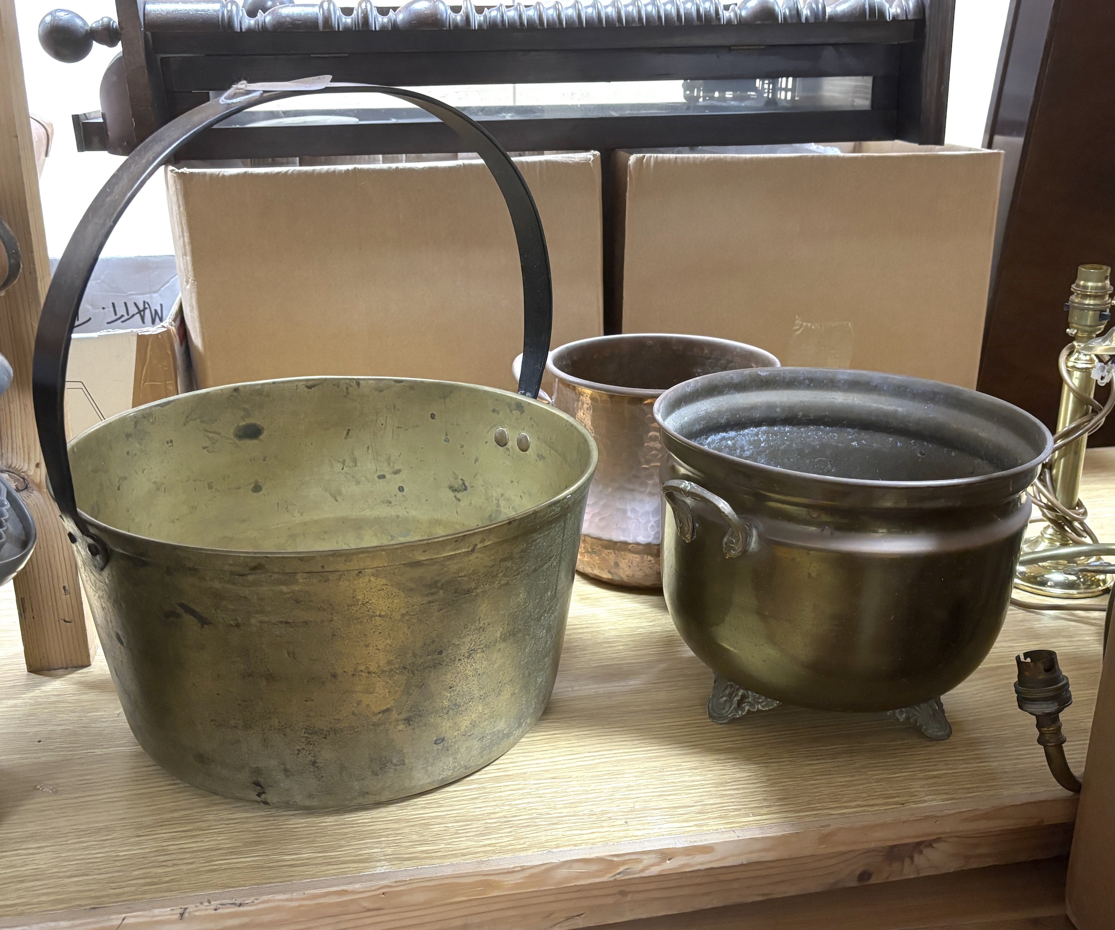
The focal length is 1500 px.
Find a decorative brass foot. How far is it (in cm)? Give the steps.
Location: (734, 701)
Opposite edges: (708, 700), (780, 702)
Size in pixels = sqrt((780 - 708)**2 + (702 - 700)**2) = 72 px
Actual size ~ 4.6 cm
Depth = focal length * actual size / size in pixels = 1500 * 4.6 / 72 = 95.8 cm
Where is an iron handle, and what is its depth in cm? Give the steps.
Location: (156, 157)
Opposite edges: (40, 318), (522, 175)
Size in pixels = sqrt((522 - 40)**2 + (318 - 175)**2) = 503 px
Actual size ~ 27.5 cm
Depth = focal length * actual size / size in pixels = 1500 * 27.5 / 503 = 82.0 cm
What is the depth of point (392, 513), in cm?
112.9
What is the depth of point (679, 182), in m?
1.27
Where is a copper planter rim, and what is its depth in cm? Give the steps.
Location: (835, 480)
Opposite edges: (655, 410), (1046, 457)
Size in pixels = sqrt((1046 - 655)**2 + (457 - 410)**2) = 394 px
Actual size ~ 22.9 cm
Depth = focal length * actual size / size in pixels = 1500 * 22.9 / 394 = 87.2 cm
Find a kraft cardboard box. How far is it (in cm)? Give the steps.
Location: (378, 267)
Opposite edges: (181, 277), (599, 257)
Size in pixels = sqrt((599 - 181)**2 + (277 - 257)**2) = 418 px
Actual size ~ 35.0 cm
Depth = focal length * actual size / size in pixels = 1500 * 35.0 / 418 = 125.6 cm
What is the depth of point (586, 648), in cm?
106.9
